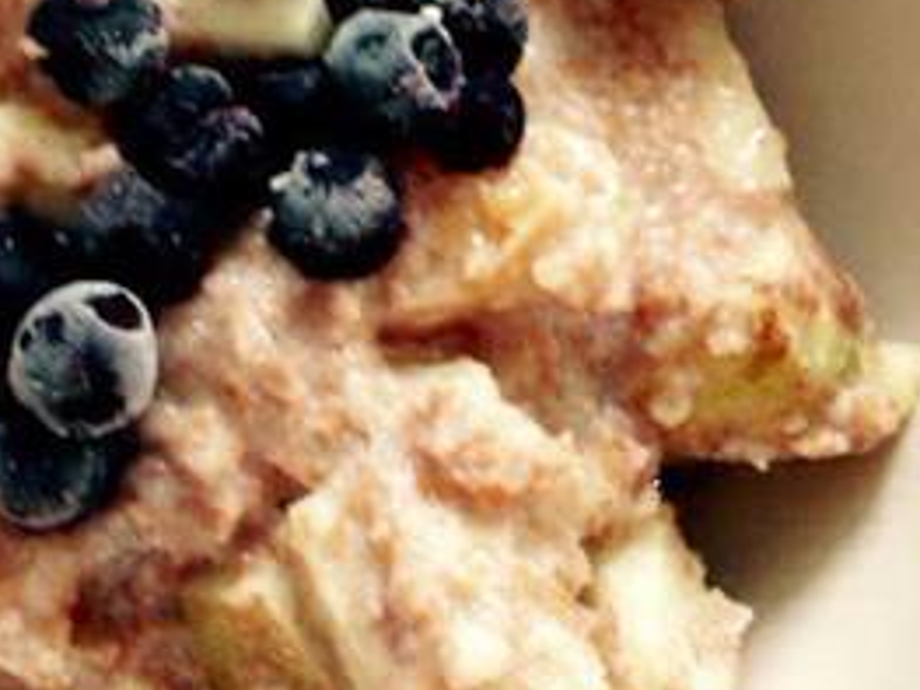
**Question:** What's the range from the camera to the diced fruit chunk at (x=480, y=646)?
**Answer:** 13.8 in

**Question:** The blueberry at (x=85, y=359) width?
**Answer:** 0.5 in

